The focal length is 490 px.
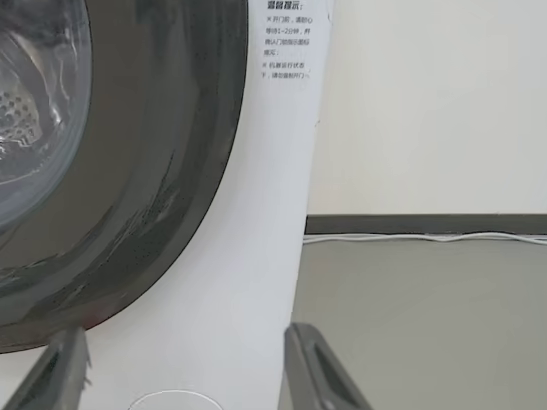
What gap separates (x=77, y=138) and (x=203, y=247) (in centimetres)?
14.3

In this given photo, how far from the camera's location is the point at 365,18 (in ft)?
3.129

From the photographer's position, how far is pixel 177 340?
0.482 m

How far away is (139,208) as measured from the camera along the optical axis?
1.206ft

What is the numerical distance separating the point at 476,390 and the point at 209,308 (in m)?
0.499

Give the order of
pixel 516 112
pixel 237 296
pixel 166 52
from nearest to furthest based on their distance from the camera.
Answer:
pixel 166 52 → pixel 237 296 → pixel 516 112

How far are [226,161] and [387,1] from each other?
27.26 inches

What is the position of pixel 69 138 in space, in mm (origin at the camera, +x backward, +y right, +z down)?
(-359, -151, -51)

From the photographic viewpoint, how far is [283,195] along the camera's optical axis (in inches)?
16.48

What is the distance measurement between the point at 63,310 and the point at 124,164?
0.142 metres

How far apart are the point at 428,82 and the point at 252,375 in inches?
27.82

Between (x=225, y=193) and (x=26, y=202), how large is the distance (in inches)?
6.33

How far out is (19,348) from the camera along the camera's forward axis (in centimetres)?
40.5

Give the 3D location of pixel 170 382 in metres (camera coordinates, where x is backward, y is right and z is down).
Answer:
(-0.510, -0.111, 0.195)

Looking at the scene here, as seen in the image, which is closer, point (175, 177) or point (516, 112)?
point (175, 177)

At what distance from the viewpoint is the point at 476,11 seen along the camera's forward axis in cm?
98.1

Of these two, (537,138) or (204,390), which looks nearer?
(204,390)

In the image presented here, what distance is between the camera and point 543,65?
1040 millimetres

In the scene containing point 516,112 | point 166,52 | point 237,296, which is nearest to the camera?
point 166,52

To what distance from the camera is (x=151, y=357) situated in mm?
488

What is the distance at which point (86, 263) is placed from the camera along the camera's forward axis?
14.87 inches

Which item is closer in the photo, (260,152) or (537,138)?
(260,152)

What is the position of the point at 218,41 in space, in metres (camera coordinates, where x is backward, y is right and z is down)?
(-0.332, -0.036, -0.102)
